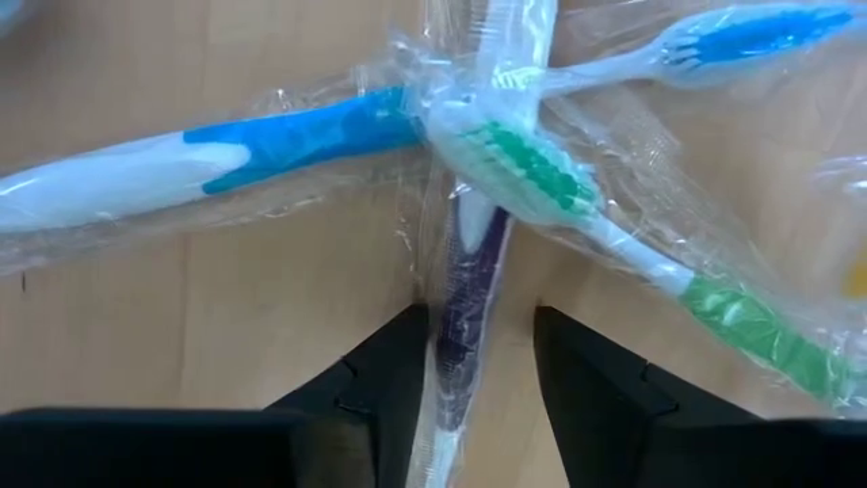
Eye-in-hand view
In image pixel coordinates, with x growing rightward, does the green toothbrush at column 543, row 176 have a larger x value than the blue toothbrush at column 271, row 143?
(A) yes
(B) no
A
A tray lid slides in from the camera's right side. Which is hidden last: the blue toothbrush at column 271, row 143 or the purple toothbrush at column 466, row 265?
(A) the blue toothbrush
(B) the purple toothbrush
A
With a gradient filter shading the lower part of the frame, which of the purple toothbrush at column 466, row 265 or the blue toothbrush at column 271, row 143 receives heavier shading?
(A) the purple toothbrush
(B) the blue toothbrush
A
